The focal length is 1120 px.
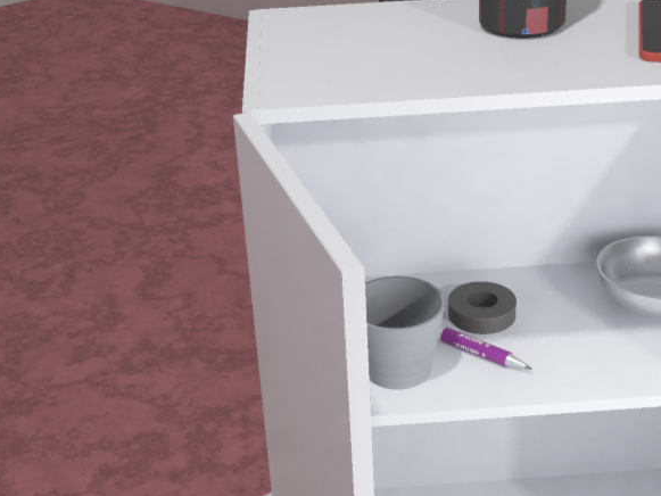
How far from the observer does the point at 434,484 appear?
139.4cm

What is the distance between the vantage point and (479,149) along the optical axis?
45.78 inches

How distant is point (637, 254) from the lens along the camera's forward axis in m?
1.201

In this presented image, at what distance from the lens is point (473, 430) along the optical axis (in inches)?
53.28

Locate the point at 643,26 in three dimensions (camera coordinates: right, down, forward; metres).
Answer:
(0.271, -0.192, 0.965)

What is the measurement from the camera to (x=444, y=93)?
0.881 meters

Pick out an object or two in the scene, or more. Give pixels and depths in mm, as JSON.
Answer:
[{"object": "bowl", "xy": [658, 274], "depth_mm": 1194}, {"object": "cup", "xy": [402, 347], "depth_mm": 1025}, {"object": "marker", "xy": [480, 348], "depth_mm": 1088}]

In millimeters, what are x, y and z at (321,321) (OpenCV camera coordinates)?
(-6, 48, 735)

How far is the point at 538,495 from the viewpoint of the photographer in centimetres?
136.8

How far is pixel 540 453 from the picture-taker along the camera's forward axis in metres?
1.376

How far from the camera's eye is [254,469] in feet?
7.970
